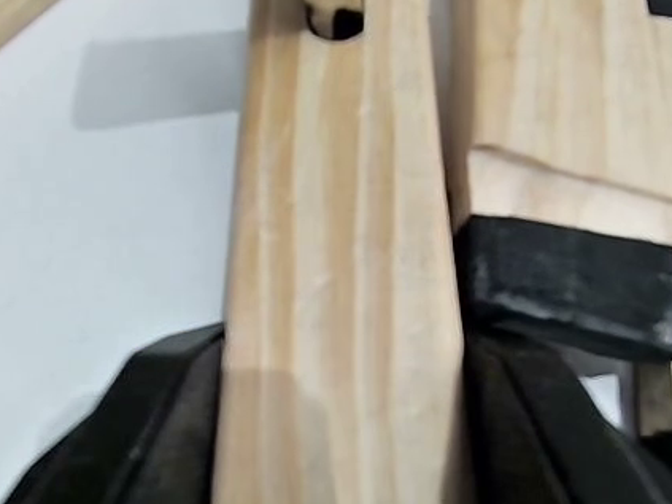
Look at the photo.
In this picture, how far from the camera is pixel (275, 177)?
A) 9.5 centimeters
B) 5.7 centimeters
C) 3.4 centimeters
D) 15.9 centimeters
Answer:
A
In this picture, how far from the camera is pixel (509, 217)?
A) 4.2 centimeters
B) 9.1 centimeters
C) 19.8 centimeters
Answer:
B
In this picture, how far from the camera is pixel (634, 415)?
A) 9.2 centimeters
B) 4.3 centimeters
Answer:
A
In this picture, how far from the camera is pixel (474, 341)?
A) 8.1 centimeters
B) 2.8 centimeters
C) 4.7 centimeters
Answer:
A
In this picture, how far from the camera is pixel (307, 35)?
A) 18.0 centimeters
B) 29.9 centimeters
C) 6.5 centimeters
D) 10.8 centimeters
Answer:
D
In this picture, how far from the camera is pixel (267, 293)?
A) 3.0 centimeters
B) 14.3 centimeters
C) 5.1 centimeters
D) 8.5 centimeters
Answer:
D
